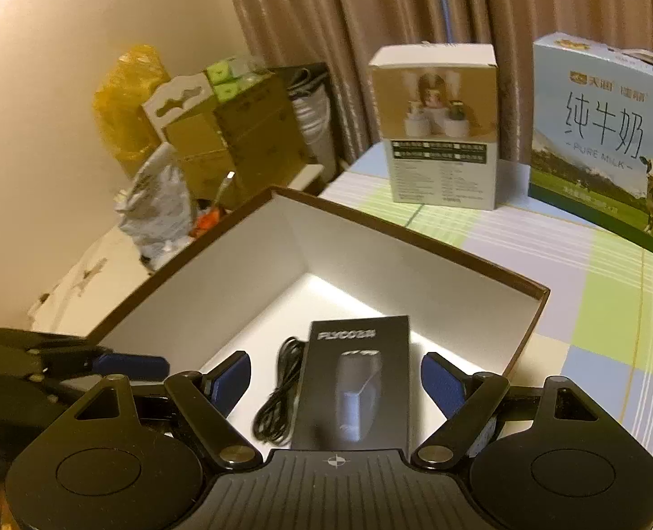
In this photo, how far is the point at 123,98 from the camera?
38.96 inches

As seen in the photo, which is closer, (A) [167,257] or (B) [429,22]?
(A) [167,257]

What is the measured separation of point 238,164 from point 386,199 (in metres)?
0.673

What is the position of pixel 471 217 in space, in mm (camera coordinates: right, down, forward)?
(171, -57, 372)

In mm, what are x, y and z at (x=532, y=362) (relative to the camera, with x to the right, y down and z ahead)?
(170, 79, 233)

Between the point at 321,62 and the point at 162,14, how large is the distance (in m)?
0.816

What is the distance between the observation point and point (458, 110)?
0.983 ft

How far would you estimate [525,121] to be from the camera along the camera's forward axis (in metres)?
1.002

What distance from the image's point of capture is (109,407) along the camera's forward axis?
0.071m

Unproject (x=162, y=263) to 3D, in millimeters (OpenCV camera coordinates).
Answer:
(-462, -6, 874)

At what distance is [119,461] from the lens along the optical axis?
0.047m

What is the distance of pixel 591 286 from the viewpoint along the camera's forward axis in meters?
0.259

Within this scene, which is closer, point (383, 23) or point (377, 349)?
point (377, 349)

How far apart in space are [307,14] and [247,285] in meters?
1.390

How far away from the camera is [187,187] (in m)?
0.964

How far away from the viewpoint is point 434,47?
309mm

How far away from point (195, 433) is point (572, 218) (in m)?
0.428

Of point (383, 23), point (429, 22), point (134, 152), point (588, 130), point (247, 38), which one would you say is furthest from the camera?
point (247, 38)

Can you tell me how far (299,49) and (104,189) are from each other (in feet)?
3.602

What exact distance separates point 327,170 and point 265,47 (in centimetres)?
74.8

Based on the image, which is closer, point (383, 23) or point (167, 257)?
point (167, 257)

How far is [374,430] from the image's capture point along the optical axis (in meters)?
0.192

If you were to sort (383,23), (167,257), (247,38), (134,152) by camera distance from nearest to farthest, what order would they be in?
(167,257) → (383,23) → (134,152) → (247,38)
